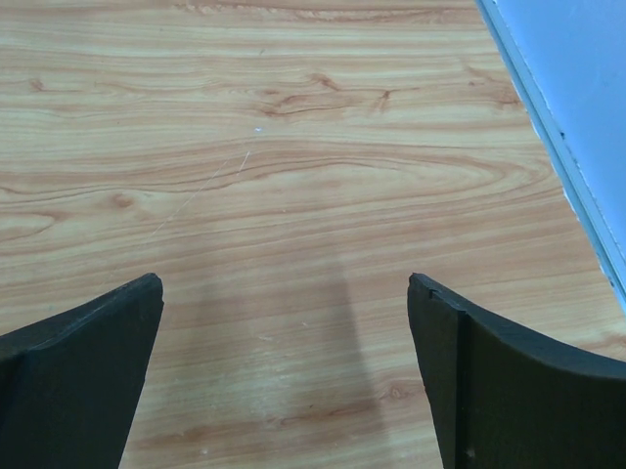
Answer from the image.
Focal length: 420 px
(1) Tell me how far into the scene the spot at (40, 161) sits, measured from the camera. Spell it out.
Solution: twenty centimetres
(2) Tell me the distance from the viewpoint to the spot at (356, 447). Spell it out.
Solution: eighteen centimetres
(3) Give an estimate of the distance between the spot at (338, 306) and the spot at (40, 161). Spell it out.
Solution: sixteen centimetres
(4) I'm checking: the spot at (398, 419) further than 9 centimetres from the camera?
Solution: yes
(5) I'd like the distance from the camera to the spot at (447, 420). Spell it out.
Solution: eleven centimetres
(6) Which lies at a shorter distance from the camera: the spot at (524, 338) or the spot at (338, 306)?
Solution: the spot at (524, 338)
